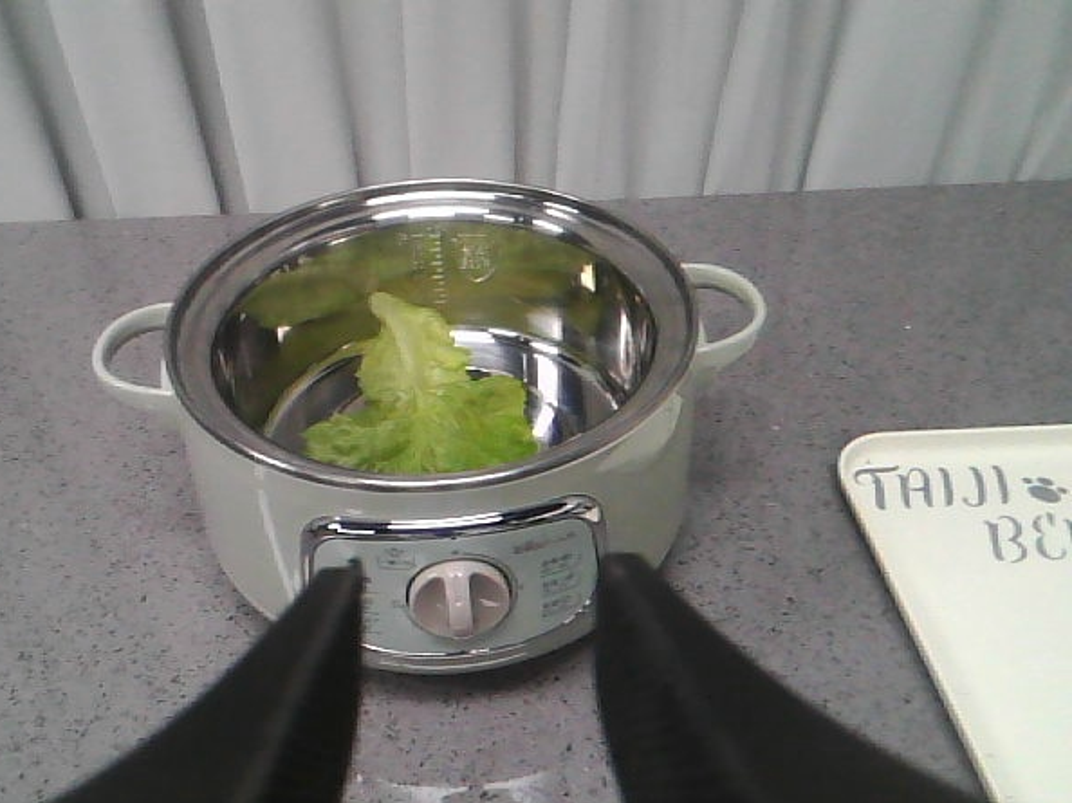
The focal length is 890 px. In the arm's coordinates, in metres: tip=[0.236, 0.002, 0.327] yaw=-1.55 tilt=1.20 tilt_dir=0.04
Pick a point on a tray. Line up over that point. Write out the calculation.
Tray: at (961, 509)
Where the gripper would land: below the image
Offset right in the image ≈ 0.249 m
Offset up in the image ≈ 0.231 m
Image right, in the arm's axes = (cos(yaw), sin(yaw)) = (cos(-1.55), sin(-1.55)) = (0.021, -1.000)
Image up, in the arm's axes = (-sin(yaw), cos(yaw)) = (1.000, 0.021)
Move = offset right · image right + offset up · image up = 0.249 · (0.021, -1.000) + 0.231 · (1.000, 0.021) = (0.236, -0.244) m
Goal = tip + move = (0.236, 0.002) + (0.236, -0.244) = (0.472, -0.242) m
Length of the move = √(0.236² + (-0.244)²) = 0.339 m
Lined up before the move (within 0.02 m)? 0.339 ≥ 0.02, so no
